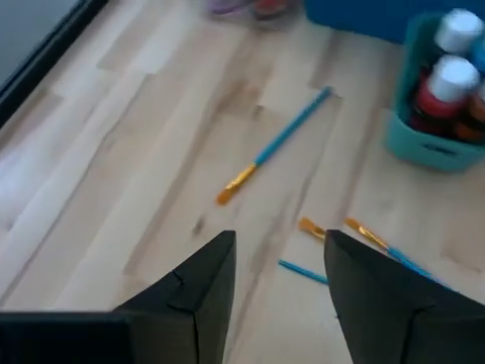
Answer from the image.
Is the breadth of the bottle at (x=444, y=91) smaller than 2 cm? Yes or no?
No
